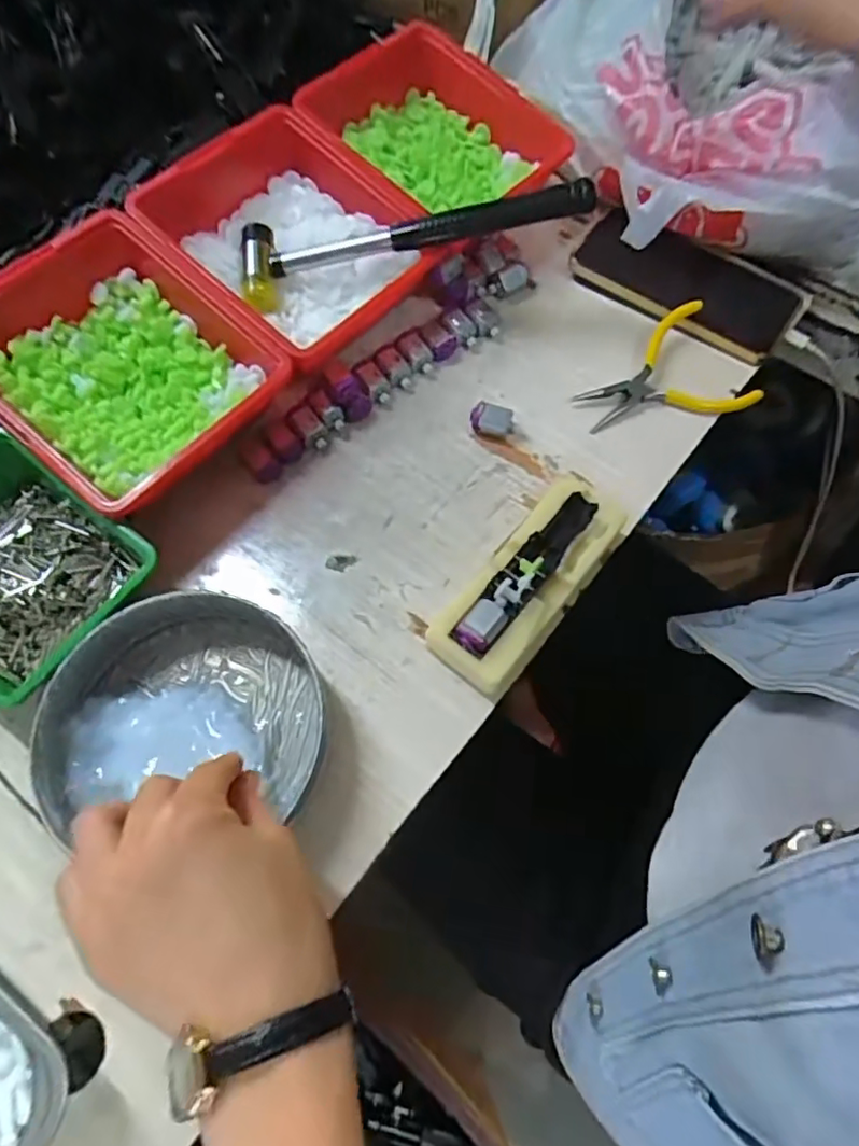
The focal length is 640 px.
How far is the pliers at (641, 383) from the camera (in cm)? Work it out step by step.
Edges: (573, 396), (701, 309)
Physical span parallel to the image plane ≈ 10.6 cm
Span in the image = sqrt((701 - 573)^2 + (396 - 309)^2) = 155 px
Depth = focal length * physical span / span in the image = 640 * 10.6 / 155 = 43.8 cm
